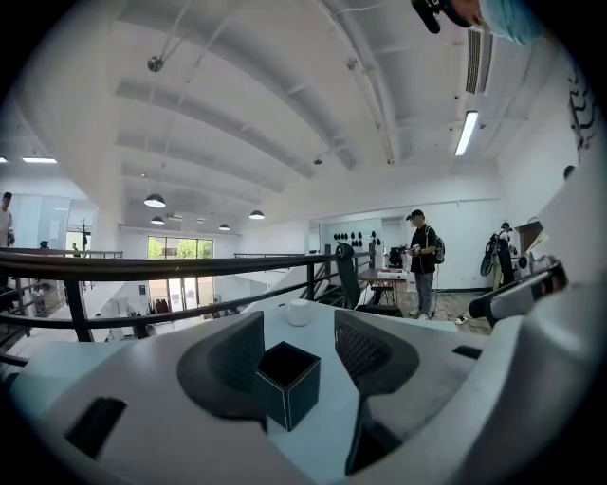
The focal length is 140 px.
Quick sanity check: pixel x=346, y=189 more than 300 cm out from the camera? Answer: yep
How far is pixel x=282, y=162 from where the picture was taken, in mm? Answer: approximately 4048 mm
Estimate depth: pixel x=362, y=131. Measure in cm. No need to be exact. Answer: approximately 280 cm
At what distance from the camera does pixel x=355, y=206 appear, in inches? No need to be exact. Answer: approximately 171 in
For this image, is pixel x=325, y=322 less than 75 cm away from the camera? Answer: yep
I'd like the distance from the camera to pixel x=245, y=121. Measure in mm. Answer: approximately 2600 mm
